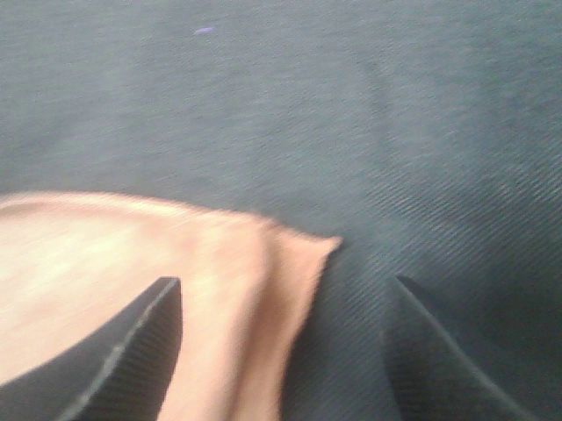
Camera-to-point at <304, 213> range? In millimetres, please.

176 millimetres

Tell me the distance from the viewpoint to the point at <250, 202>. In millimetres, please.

184 millimetres

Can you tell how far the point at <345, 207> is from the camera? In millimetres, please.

172 millimetres

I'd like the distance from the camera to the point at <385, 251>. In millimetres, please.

162 millimetres

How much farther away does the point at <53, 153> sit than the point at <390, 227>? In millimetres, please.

52 millimetres

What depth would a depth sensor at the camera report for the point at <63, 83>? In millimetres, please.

237 millimetres

